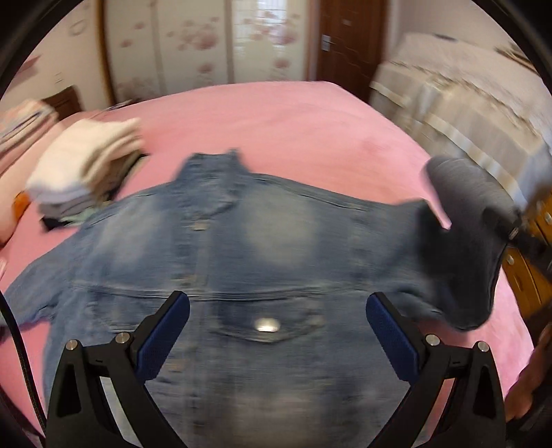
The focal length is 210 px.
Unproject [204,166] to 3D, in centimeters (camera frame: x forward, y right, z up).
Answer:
(39.5, -14.1, 13.4)

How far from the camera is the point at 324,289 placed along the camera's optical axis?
0.246 metres

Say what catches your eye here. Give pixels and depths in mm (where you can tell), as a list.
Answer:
- blue denim jacket (248,262): 274 mm
- pink bed (293,117): 623 mm
- wooden dresser (531,276)

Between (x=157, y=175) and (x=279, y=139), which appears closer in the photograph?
(x=157, y=175)

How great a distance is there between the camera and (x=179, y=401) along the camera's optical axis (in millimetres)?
152

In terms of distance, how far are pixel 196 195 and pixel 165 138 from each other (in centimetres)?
36.8

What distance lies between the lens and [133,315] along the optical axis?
215mm

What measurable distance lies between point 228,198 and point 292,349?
0.254 m

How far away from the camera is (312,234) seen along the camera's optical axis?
0.305 meters

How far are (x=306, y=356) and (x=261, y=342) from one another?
5.2 centimetres

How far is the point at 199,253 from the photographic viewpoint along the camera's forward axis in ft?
0.925

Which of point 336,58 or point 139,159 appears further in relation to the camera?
point 336,58

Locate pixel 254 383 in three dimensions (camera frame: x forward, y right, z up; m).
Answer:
(0.175, -0.020, -0.151)

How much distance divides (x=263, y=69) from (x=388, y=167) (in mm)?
1790

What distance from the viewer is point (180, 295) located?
0.102 meters

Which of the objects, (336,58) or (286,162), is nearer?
(286,162)

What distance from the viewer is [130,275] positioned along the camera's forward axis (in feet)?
0.821

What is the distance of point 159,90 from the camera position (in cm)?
154.5
